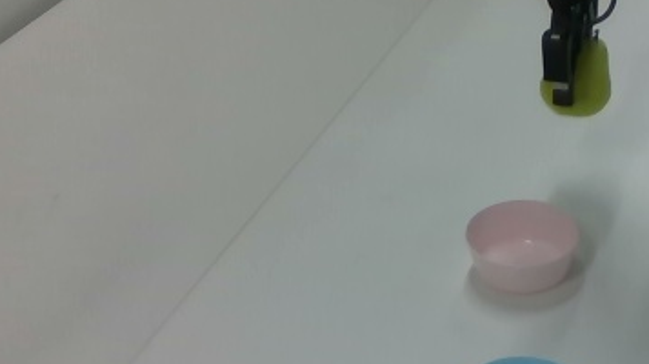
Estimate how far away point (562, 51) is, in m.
1.104
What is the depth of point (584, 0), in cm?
110.0
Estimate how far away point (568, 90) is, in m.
1.167
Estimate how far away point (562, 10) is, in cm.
110.7
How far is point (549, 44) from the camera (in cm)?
110.5
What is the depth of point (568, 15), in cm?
110.9
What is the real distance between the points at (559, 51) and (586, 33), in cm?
10.1
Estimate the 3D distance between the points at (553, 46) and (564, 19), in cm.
3.4
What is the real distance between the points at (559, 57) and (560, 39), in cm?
2.1
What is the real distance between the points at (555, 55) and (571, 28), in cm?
3.2
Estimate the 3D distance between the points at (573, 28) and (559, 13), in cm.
2.3
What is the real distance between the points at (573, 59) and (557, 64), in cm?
3.2
